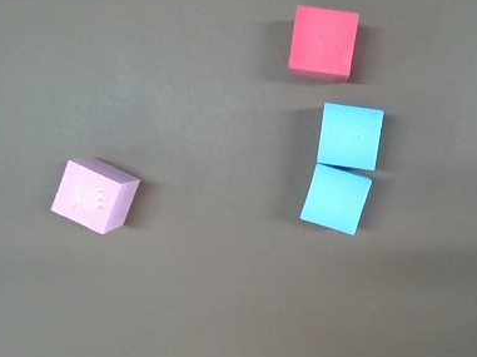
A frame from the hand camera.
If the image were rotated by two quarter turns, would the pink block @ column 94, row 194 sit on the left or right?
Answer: right
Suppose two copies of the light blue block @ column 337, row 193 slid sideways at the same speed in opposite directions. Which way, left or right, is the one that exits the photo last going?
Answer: left
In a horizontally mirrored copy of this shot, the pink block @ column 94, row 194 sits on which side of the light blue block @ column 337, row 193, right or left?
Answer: right
